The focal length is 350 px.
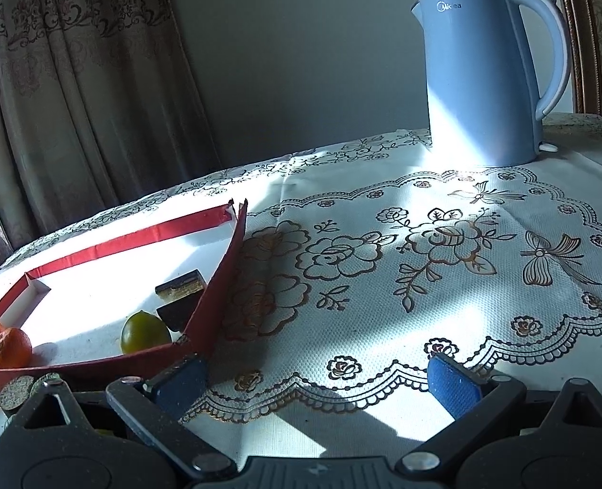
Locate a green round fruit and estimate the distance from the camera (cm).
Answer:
(145, 332), 19.9 cm

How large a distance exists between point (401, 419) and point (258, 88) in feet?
3.965

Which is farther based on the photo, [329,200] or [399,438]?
[329,200]

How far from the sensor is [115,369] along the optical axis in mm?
176

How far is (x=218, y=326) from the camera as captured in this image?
224 mm

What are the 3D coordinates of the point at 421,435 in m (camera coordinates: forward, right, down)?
(0.131, 0.051, 0.081)

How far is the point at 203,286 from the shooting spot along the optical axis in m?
0.228

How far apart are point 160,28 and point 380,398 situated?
1.403 metres

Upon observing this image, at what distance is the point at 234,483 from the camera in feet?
0.159

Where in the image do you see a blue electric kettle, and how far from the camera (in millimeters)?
[487,74], 334 millimeters

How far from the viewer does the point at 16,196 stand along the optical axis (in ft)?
2.222

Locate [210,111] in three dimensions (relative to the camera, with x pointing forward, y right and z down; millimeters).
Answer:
(1260, -345, -505)

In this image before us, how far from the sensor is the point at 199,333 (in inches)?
7.68

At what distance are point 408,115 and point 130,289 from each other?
0.991m

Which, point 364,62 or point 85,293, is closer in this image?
point 85,293

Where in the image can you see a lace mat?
[440, 265]

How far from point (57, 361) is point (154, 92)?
3.623 ft

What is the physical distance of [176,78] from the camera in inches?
46.46

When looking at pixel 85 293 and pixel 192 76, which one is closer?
pixel 85 293

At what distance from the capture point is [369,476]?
0.050 m
